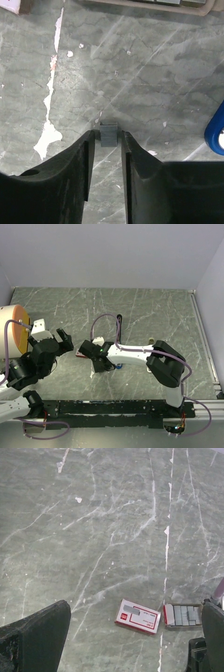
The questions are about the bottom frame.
Does the red box located at (137, 616) measure less than 0.02 m from side to side? Format: JSON

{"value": false}

What is the true length of the red box located at (137, 616), not its size in pixels in meters? Format: JSON

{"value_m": 0.069}

What's the camera depth reading for the red box located at (137, 616) in meters? Format: JSON

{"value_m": 0.375}

